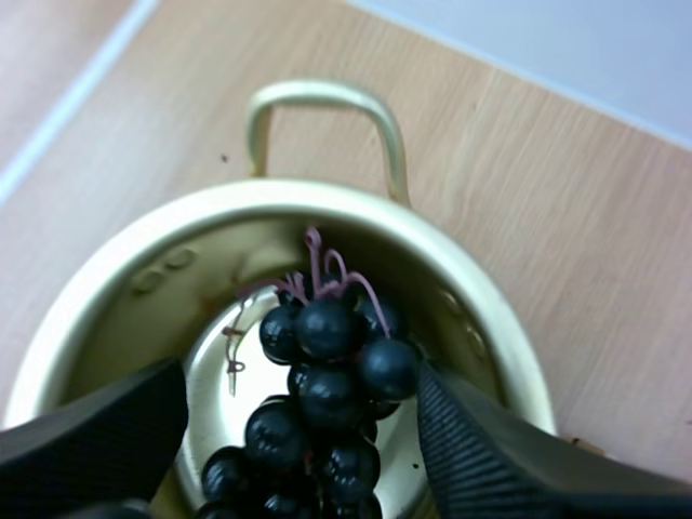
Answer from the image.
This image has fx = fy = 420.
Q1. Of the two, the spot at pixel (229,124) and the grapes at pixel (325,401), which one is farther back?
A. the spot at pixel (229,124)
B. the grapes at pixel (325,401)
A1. A

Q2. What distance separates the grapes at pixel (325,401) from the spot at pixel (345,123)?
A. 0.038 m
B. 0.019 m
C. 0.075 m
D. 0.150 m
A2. D

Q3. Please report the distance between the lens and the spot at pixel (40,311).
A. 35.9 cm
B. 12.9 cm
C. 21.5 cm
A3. C

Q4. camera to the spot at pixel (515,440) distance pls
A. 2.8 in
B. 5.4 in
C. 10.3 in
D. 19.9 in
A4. A

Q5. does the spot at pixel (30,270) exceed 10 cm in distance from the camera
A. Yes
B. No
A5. A

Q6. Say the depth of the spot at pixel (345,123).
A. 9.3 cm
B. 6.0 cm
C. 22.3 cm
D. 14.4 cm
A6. C

